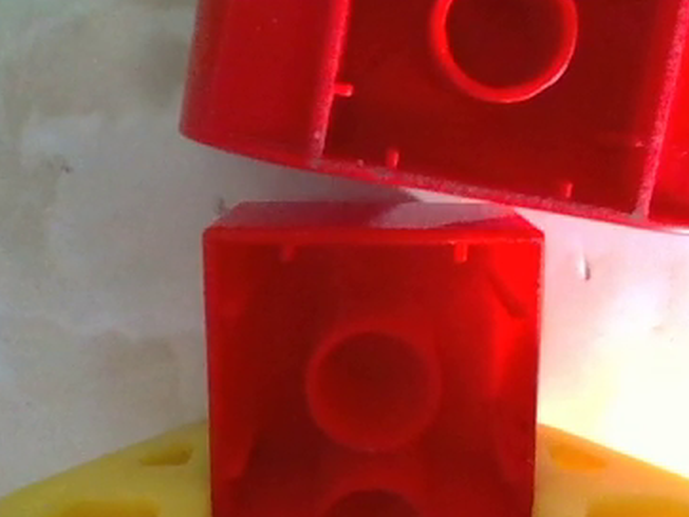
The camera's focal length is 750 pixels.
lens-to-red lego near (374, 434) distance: 7 centimeters
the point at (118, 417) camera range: 10 centimeters
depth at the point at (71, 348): 10 centimeters
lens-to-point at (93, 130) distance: 9 centimeters
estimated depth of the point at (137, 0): 9 centimeters
